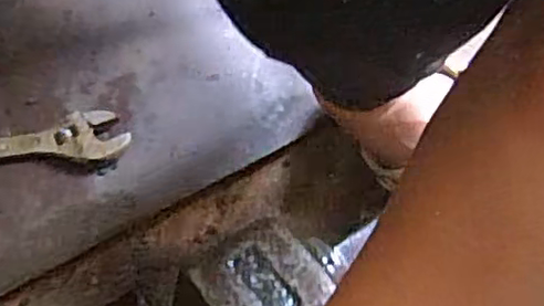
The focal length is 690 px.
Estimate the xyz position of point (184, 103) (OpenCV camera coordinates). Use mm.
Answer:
(-70, -42, 577)

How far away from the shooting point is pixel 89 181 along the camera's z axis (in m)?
0.521

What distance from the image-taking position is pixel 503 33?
243 millimetres

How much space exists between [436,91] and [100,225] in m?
0.250

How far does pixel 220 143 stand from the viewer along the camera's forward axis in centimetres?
55.3

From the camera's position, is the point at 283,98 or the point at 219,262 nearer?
the point at 219,262

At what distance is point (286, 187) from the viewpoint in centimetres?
53.8

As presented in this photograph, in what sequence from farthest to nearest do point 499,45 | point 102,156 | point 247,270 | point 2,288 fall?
point 102,156, point 2,288, point 247,270, point 499,45

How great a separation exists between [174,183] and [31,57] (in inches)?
7.48

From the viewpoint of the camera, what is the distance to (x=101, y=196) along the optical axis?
1.697ft

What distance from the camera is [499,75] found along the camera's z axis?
234 mm

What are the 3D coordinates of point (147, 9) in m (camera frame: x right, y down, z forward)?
(-0.115, -0.136, 0.654)

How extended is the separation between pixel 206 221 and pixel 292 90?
0.457 ft

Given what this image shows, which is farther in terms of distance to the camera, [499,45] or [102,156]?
[102,156]

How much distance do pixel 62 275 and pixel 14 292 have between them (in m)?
0.029

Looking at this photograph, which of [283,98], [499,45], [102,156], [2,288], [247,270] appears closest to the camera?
[499,45]

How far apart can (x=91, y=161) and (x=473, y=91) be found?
35.1 cm

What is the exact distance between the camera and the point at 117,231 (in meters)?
0.506

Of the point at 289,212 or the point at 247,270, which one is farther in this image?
the point at 289,212

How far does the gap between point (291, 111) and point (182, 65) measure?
10.6cm

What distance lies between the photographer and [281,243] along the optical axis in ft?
1.192

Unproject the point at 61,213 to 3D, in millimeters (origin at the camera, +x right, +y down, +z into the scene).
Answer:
(-143, 40, 509)

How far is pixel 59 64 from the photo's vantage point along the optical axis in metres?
0.607
